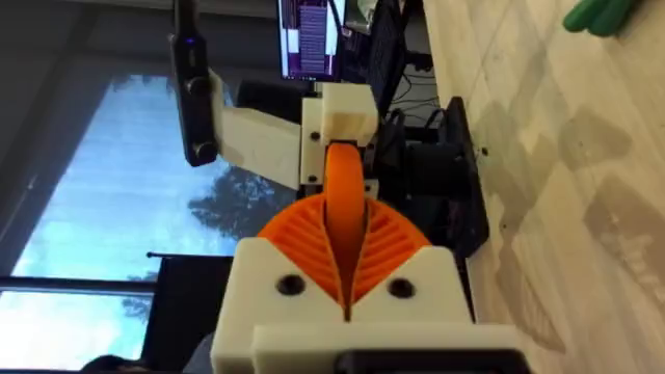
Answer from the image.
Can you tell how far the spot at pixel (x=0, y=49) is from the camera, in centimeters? 230.8 centimeters or so.
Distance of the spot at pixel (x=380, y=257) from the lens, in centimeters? About 14.7 centimeters from the camera.
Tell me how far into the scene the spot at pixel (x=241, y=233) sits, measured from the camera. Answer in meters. Approximately 2.121 meters.
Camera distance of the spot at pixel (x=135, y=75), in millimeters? 2366 millimeters, roughly.
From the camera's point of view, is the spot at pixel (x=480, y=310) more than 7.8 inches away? Yes.
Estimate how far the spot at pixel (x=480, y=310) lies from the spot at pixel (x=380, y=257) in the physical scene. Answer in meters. 0.301 meters
